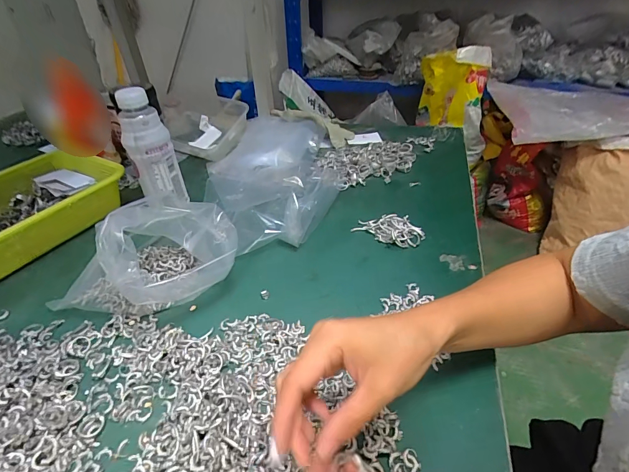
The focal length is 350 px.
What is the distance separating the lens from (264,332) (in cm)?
39.3

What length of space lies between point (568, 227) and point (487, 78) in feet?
2.274

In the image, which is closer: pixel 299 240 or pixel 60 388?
pixel 60 388

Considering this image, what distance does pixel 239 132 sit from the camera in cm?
77.6

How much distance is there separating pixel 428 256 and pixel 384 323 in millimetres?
269

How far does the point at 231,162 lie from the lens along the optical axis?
71.4 centimetres

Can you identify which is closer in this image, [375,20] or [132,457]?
[132,457]

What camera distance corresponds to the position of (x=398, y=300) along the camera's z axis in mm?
422

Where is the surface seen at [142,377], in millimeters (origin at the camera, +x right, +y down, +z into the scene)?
(-173, 143, 357)

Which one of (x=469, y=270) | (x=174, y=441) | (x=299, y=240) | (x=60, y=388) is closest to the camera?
(x=174, y=441)

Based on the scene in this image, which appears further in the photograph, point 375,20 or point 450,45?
point 375,20

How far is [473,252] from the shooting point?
48.1 cm

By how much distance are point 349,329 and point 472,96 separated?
1516mm

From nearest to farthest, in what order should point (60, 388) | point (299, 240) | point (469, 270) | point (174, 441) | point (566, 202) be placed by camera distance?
1. point (174, 441)
2. point (60, 388)
3. point (469, 270)
4. point (299, 240)
5. point (566, 202)

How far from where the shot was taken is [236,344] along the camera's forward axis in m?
0.383

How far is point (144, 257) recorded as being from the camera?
0.496 meters

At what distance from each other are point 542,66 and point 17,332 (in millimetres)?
2002

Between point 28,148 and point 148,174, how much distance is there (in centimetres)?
55.7

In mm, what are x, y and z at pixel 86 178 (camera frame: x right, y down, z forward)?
(-402, -102, 626)

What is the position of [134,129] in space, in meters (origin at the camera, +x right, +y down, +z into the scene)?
(-0.258, -0.152, 0.508)

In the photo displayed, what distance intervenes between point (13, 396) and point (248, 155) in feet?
1.683

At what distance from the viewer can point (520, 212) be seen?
1.632m

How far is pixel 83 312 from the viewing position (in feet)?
1.407
